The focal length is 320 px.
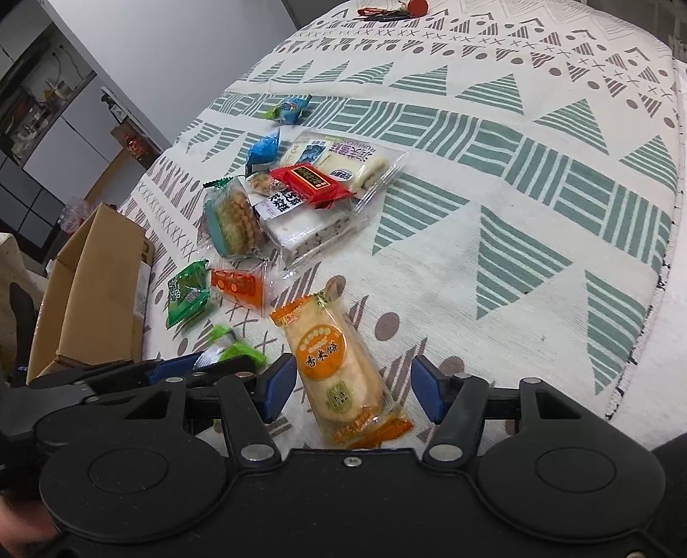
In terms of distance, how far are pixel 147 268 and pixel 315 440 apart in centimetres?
29.8

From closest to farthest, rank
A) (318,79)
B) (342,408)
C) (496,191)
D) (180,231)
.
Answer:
1. (342,408)
2. (496,191)
3. (180,231)
4. (318,79)

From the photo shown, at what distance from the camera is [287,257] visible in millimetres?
234

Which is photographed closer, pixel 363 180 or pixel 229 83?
pixel 363 180

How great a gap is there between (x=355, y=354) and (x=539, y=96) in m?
0.29

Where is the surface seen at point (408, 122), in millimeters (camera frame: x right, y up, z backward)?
(53, 153, -276)

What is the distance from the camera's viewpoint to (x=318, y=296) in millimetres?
193

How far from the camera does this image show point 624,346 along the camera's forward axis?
13.7 cm

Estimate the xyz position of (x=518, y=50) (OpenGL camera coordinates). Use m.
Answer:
(0.204, 0.287, -0.277)

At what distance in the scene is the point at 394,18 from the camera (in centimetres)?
42.6

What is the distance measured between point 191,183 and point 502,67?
415 mm

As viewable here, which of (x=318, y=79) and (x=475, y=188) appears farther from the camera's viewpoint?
(x=318, y=79)

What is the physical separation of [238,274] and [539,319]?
0.21 meters

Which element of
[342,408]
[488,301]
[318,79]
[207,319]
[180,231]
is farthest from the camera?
[318,79]

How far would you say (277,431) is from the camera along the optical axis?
179 mm

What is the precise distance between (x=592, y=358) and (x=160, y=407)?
0.665ft

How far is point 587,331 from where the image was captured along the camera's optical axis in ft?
0.49

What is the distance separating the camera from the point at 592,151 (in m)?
0.19

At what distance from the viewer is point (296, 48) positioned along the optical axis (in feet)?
1.61

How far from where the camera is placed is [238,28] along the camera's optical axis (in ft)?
3.68

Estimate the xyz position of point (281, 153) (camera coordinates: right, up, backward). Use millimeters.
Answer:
(-81, 145, -333)

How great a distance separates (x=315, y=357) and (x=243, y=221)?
0.13 m
